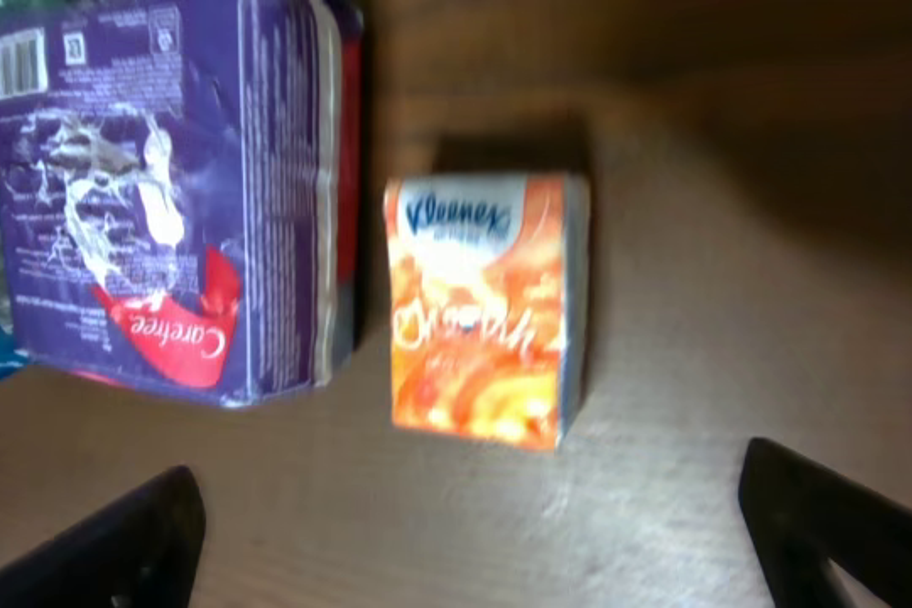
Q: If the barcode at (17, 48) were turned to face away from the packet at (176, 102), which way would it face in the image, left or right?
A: Left.
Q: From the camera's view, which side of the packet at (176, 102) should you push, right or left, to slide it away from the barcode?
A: Left.
